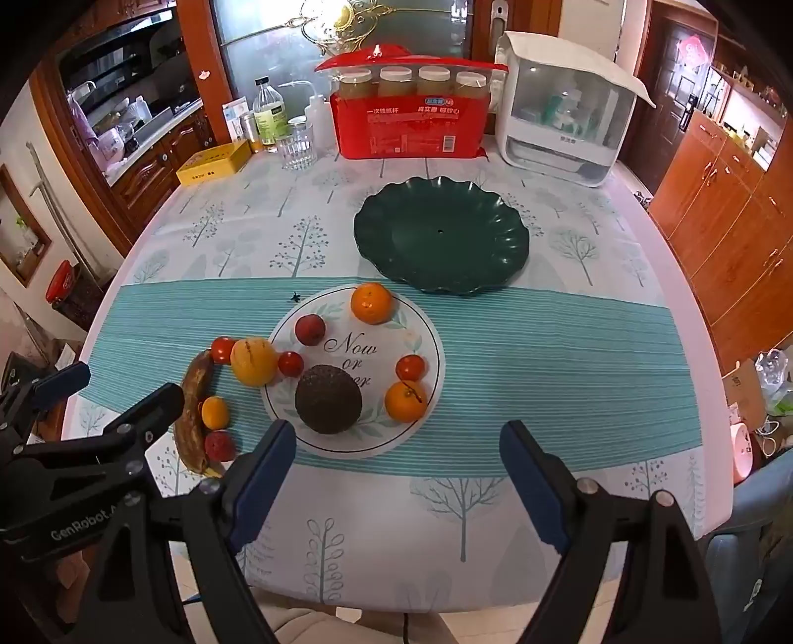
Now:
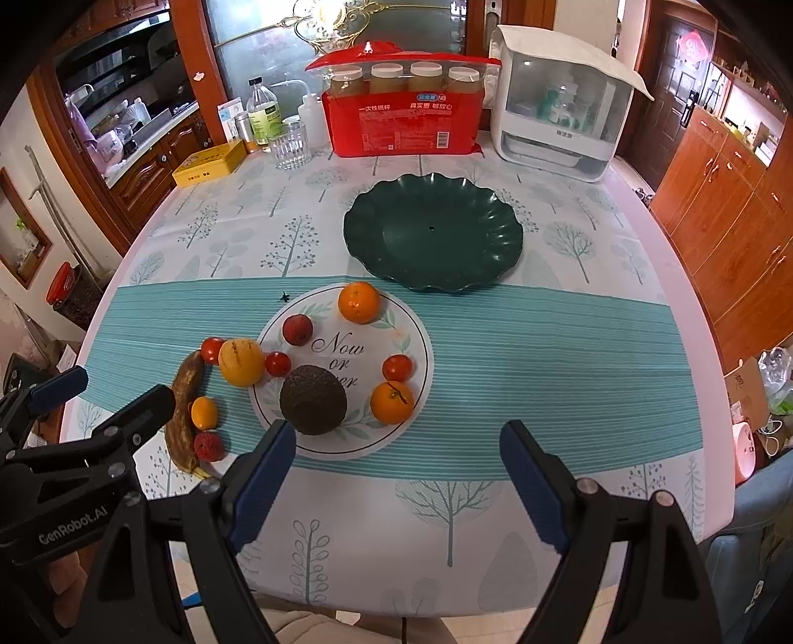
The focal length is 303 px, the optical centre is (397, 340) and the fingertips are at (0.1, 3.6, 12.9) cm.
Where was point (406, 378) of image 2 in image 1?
[419, 377]
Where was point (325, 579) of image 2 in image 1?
[340, 578]
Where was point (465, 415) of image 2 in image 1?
[475, 413]
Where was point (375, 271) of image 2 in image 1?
[386, 272]
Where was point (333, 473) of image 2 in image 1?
[348, 472]
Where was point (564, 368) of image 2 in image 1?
[569, 367]
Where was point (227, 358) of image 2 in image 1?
[240, 357]
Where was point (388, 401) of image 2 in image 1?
[402, 400]
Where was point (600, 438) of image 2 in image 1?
[604, 435]
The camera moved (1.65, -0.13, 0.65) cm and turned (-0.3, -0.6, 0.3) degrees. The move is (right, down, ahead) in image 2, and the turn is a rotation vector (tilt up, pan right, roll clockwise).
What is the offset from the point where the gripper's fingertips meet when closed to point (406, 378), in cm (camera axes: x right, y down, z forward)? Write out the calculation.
Match in image 1: (419, 377)
Lens distortion: small
Corrected for the turn = (419, 377) rotated by (0.3, 0.6, -0.3) degrees = (422, 375)
Shift in x = 422 - 406 = 16 px
Pixels from centre = 422 - 397 = 25 px
Depth = (focal length × move right - pixels from centre × move ahead) / shift = (303 × 1.65 - 25 × 0.65) / 16 = (499.95 - 16.25) / 16 = 483.7 / 16 = 30.2 cm
Right of the camera = (x - centre x) × depth / focal length = (406 - 397) × 30.2 / 303 = 0.9 cm
Down from the camera = (y - centre y) × depth / focal length = (378 - 340) × 30.2 / 303 = 3.8 cm
Offset = (right, down, depth) - fingertips = (0.9, 3.8, 30.2) - (0.1, 3.6, 12.9) = (0.8, 0.2, 17.3) cm
Between the fingers? no
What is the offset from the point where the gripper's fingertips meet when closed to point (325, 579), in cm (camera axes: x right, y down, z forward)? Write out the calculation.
Match in image 1: (340, 578)
Lens distortion: too large to triangulate
Estimated depth ≈ 21.0 cm
Right of the camera ≈ -6.7 cm
Down from the camera ≈ 22.1 cm
Offset = (right, down, depth) - fingertips = (-6.7, 22.1, 21.0) - (0.1, 3.6, 12.9) = (-6.8, 18.5, 8.1) cm
Between the fingers? no
